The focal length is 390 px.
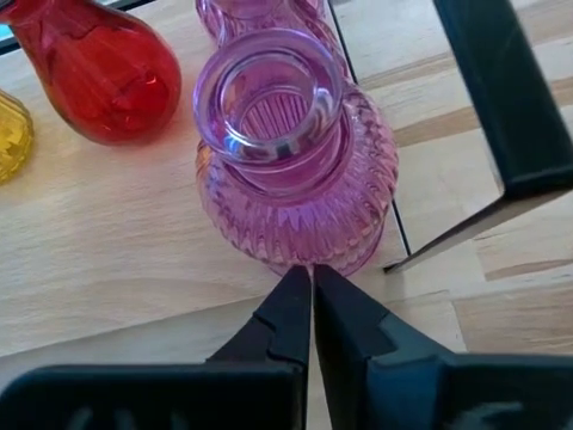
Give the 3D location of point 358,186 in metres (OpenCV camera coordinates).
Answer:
(0.019, -0.008, 0.106)

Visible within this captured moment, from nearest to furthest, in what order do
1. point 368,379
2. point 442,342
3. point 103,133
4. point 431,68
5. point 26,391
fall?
point 26,391, point 368,379, point 103,133, point 442,342, point 431,68

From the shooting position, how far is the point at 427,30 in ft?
0.85

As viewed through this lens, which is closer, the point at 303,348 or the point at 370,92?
the point at 303,348

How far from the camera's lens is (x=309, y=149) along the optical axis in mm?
85

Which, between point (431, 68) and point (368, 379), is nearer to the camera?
point (368, 379)

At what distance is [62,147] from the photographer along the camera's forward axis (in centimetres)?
23.0

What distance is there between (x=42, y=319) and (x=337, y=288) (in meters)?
0.20

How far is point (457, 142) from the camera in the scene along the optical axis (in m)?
0.24

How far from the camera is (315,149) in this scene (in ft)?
0.28

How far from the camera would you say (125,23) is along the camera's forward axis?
0.587ft

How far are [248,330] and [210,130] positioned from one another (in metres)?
0.04

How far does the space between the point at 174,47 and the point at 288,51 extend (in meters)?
0.18

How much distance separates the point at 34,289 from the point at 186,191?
0.10 metres

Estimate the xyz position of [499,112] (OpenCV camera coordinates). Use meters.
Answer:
(0.034, -0.016, 0.063)

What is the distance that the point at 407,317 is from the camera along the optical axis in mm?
224

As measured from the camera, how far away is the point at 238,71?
0.08 meters
